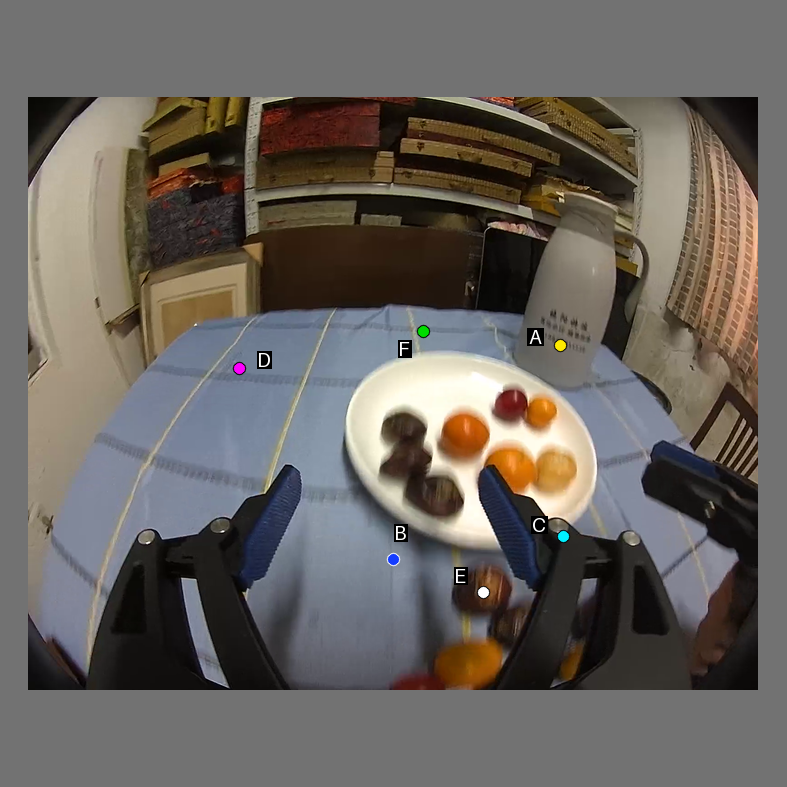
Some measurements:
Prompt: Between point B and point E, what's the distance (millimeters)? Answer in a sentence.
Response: The distance separating point B and point E is roughly 71 mm.

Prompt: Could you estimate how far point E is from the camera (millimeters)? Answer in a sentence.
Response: From where the picture was taken, point E is about 143 mm away.

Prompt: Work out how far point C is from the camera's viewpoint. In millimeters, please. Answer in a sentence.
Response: The distance from the camera to point C comes out to 63 mm.

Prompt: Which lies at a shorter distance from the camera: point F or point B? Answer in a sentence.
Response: Depth-wise, of point F and point B, the nearer is point B.

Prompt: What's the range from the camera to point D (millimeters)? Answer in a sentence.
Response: From where the picture was taken, point D is about 371 mm away.

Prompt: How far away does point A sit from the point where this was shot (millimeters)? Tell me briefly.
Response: Point A is at a depth of 346 mm.

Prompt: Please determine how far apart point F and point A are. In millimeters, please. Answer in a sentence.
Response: A string stretched from point F to point A would measure 237 mm.

